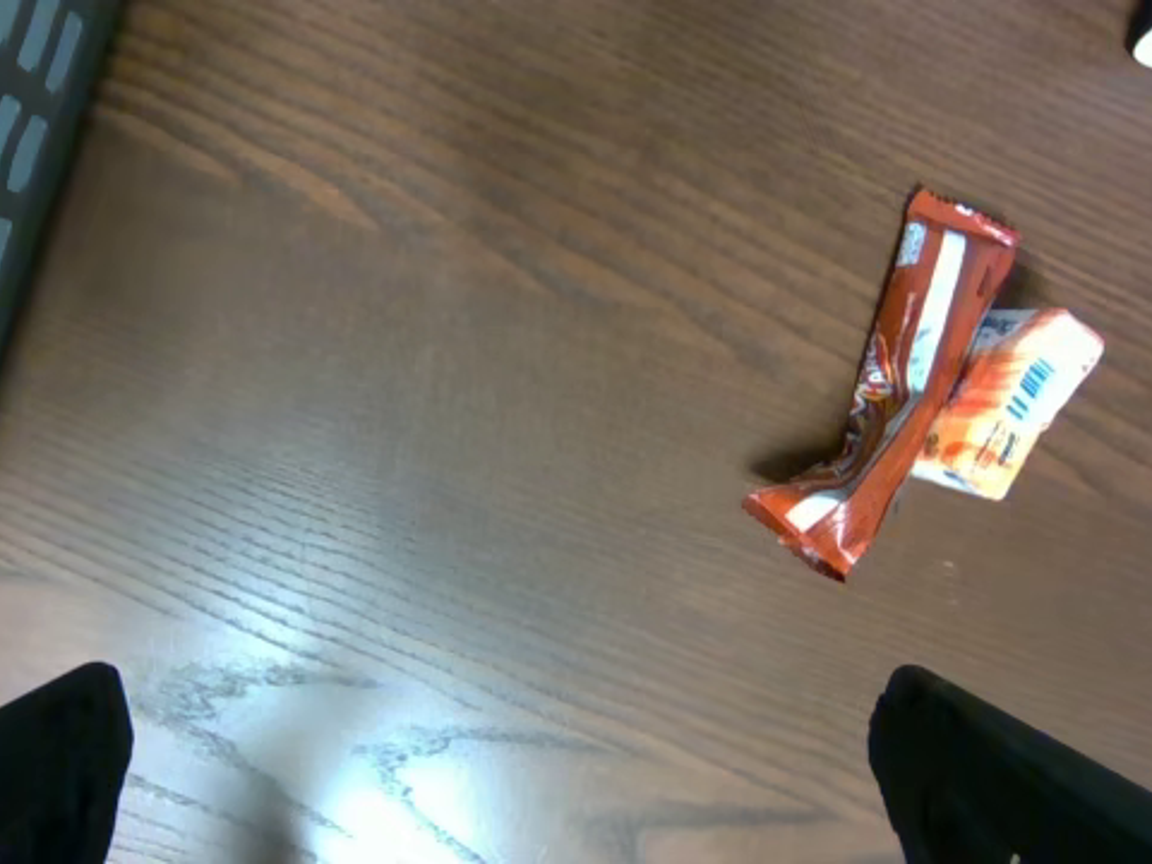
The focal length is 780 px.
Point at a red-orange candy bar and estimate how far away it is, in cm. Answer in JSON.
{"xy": [824, 512], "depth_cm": 31.2}
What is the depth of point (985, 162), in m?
0.34
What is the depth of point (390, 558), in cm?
33.6
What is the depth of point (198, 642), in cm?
33.3
